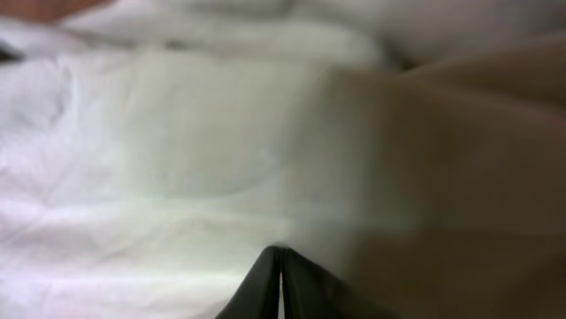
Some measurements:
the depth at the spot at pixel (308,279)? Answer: Estimated at 6.9 cm.
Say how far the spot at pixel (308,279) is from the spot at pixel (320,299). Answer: That's roughly 0.9 cm.
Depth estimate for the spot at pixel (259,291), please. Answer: 6.4 cm or so.
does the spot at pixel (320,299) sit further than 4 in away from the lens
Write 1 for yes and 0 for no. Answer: 0
